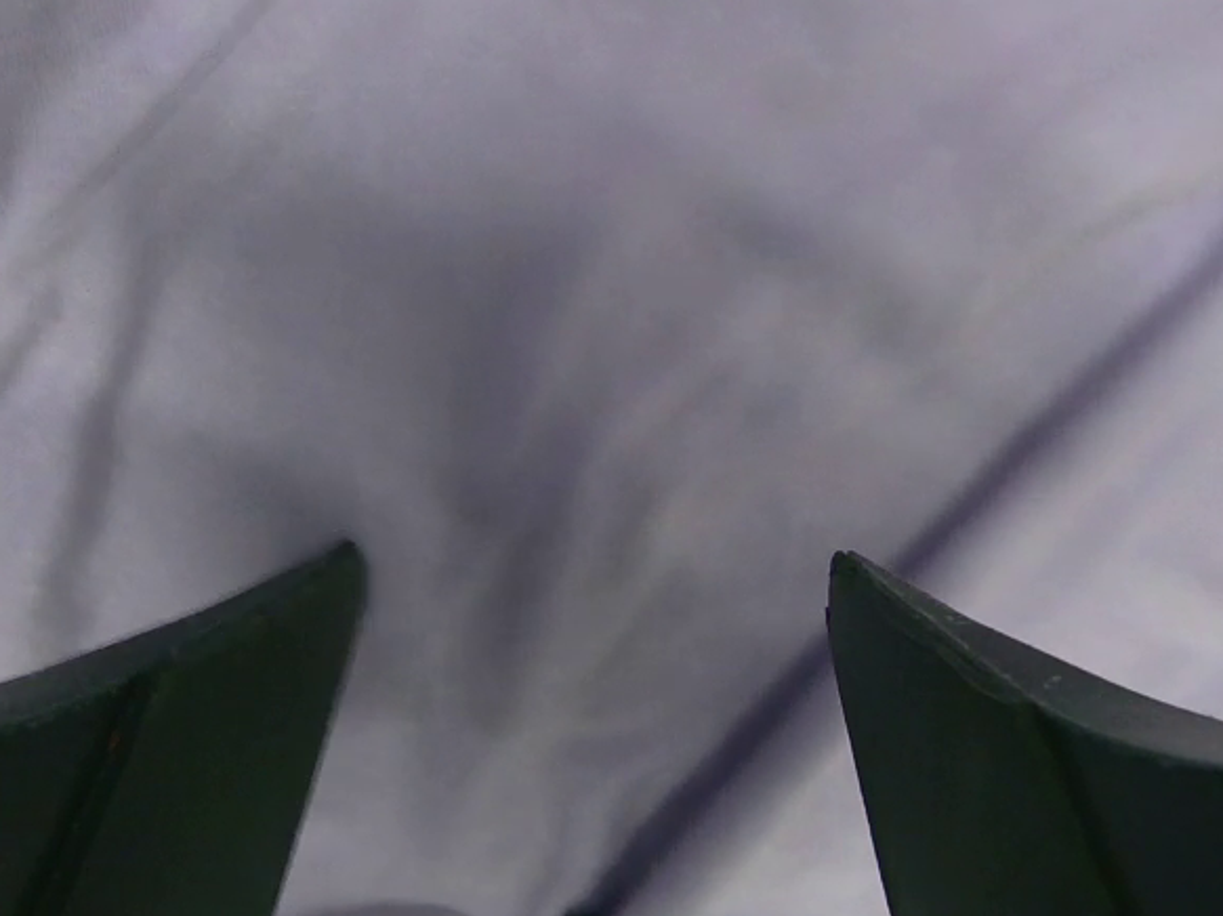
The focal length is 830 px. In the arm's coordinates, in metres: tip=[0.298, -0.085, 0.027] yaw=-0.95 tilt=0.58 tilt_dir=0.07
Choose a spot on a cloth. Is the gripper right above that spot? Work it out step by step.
Cloth: pixel (620, 290)
Where the gripper would land: (565, 528)
Offset right in the picture ≈ 0.011 m
Offset up in the picture ≈ 0.046 m
Picture right, in the arm's axes = (cos(yaw), sin(yaw)) = (cos(-0.95), sin(-0.95)) = (0.582, -0.813)
Picture up, in the arm's axes = (-sin(yaw), cos(yaw)) = (0.813, 0.582)
Move = offset right · picture right + offset up · picture up = 0.011 · (0.582, -0.813) + 0.046 · (0.813, 0.582) = (0.044, 0.018) m
New position = tip + move = (0.298, -0.085) + (0.044, 0.018) = (0.342, -0.067) m
Distance to move = √(0.044² + 0.018²) = 0.048 m
Lined up (within 0.02 m)? 0.048 ≥ 0.02, so no
